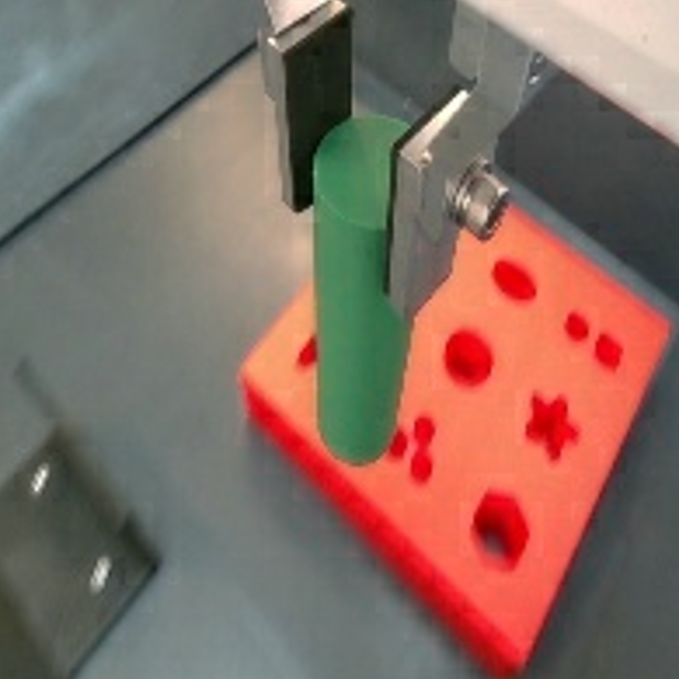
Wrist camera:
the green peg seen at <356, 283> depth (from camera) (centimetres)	14.6
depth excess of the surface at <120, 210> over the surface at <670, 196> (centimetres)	8.0
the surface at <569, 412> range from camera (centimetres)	37.7
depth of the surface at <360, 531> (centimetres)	38.9
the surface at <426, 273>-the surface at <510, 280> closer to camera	surface at <426, 273>
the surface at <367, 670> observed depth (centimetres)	35.3
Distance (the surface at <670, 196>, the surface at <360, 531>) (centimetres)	32.1
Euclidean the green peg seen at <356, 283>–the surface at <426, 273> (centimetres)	2.3
